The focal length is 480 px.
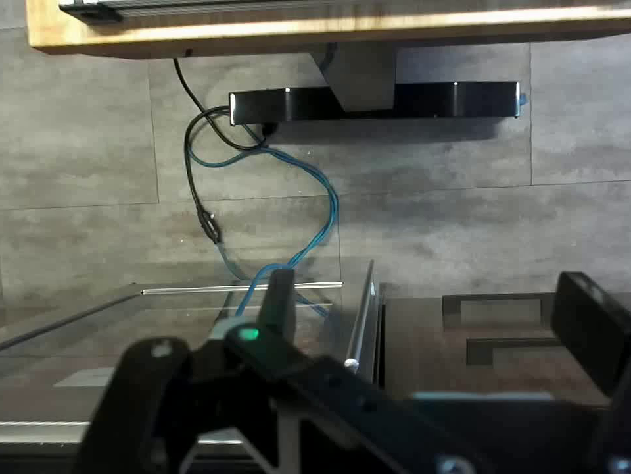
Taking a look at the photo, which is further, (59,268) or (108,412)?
(59,268)

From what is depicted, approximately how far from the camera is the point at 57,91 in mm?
1084

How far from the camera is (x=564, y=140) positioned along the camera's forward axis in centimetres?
94.0

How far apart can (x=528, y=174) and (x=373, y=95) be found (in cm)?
42.3

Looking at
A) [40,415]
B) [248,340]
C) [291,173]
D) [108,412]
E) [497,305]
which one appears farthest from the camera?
[291,173]

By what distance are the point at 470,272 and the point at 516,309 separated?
148mm

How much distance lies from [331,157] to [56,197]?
626 mm

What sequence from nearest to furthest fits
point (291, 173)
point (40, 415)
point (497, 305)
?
1. point (40, 415)
2. point (497, 305)
3. point (291, 173)

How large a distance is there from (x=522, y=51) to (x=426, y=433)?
1025 millimetres

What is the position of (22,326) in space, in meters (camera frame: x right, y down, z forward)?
(-0.419, 0.128, 0.705)

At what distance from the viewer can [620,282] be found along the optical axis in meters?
0.95

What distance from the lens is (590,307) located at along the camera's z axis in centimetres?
13.6

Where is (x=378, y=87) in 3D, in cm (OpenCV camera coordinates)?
(8.7, -20.5, 66.2)

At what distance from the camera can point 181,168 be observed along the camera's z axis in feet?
3.47

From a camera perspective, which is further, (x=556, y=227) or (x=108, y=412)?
(x=556, y=227)

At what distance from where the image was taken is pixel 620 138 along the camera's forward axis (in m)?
0.93

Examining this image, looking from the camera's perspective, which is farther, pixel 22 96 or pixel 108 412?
pixel 22 96

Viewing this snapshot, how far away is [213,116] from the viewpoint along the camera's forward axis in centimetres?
103.1

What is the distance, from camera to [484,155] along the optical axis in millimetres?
964

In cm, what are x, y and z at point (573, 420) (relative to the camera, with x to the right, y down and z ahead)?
(4.8, 3.4, 8.8)

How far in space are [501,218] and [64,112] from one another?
96.9cm

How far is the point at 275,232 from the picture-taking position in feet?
3.40

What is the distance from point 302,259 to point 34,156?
64.5 cm
